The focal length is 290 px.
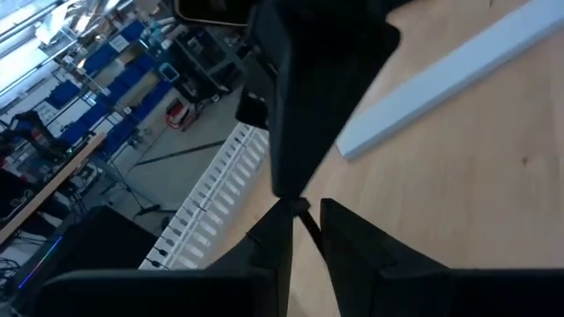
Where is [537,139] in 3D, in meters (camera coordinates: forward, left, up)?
(0.189, -0.169, 0.014)

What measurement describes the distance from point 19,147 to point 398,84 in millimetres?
2744

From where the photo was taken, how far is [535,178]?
174 millimetres

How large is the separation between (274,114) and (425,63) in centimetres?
28.1

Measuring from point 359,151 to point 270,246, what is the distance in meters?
0.235

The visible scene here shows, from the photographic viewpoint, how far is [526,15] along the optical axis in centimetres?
26.0

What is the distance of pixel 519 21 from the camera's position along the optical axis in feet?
0.854

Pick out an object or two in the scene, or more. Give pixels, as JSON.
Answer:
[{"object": "ziptie", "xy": [300, 211]}]

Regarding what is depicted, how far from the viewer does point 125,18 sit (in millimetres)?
3711

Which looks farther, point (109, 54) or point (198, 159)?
point (109, 54)

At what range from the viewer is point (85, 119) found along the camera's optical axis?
11.740ft

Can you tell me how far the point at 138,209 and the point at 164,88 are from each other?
198.4 centimetres

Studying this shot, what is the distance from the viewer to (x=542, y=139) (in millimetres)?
187

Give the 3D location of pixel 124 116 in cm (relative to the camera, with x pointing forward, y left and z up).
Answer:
(367.2, 206.1, 57.6)

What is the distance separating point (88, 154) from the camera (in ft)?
6.042

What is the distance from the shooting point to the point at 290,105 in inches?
4.23

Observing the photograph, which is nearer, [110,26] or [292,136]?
[292,136]

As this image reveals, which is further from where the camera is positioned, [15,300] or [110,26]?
[110,26]
